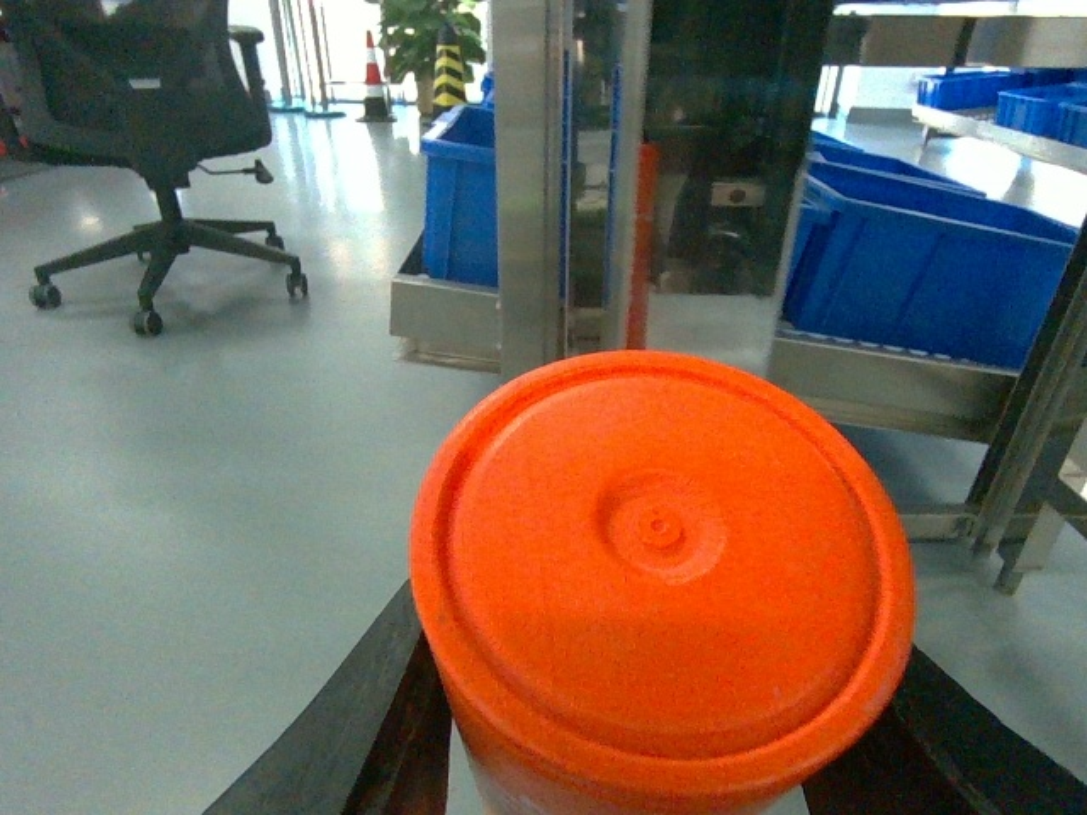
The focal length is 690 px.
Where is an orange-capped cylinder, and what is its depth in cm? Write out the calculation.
Pixel: (663, 569)
Edges: (411, 582), (912, 582)
Size in pixels = 912 - 411 = 501 px
Real size ≈ 4.8 cm
Distance from the camera = focal length * real size / size in pixels = 690 * 4.8 / 501 = 6.6 cm
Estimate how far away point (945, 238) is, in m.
0.823
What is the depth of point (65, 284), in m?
1.821
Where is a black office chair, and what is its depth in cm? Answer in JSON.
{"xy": [145, 119], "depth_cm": 141.0}
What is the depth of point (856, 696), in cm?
6.1
